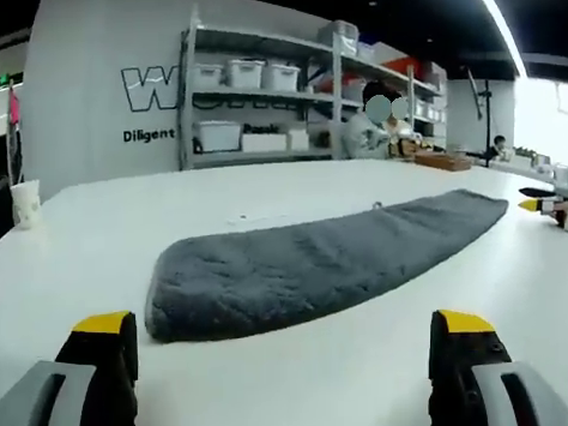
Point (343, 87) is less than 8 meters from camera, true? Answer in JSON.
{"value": true}

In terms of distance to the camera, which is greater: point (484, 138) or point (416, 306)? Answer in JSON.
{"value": "point (484, 138)"}

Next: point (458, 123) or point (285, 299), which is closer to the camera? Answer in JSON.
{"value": "point (285, 299)"}

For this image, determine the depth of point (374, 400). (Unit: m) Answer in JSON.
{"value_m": 0.11}

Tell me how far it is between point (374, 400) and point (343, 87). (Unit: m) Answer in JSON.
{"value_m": 3.58}

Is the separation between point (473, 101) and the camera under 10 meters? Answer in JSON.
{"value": true}

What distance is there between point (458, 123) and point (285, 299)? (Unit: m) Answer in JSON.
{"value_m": 6.65}

